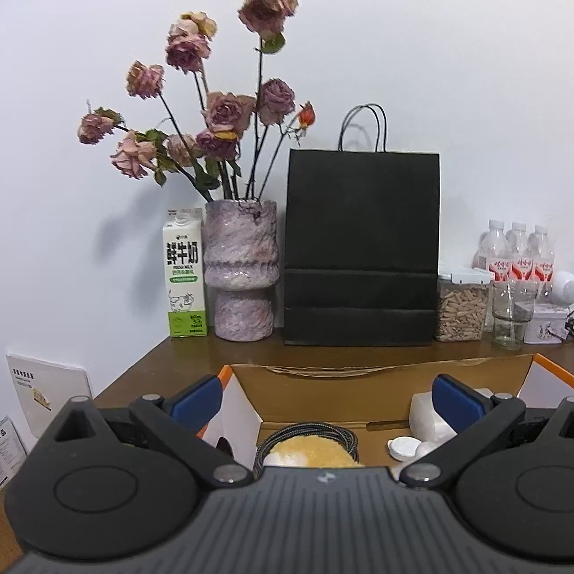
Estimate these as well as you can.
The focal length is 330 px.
Compare the true physical dimensions of the milk carton at (186,319) and the black paper bag at (360,264). Which is smaller?
=> the milk carton
Horizontally, relative to the milk carton at (186,319), is the black paper bag at (360,264) left or right in the picture?
=> right
which direction does the cardboard box at (368,401) need to be dragged to reach the milk carton at (186,319), right or left?
=> left
